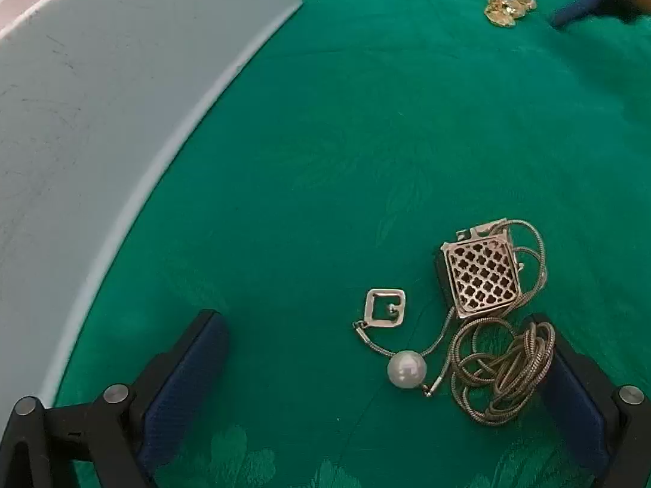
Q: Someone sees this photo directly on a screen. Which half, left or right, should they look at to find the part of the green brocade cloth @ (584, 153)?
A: Right.
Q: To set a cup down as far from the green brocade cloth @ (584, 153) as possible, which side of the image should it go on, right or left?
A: Left.
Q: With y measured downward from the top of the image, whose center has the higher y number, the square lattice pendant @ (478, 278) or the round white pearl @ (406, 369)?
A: The round white pearl.
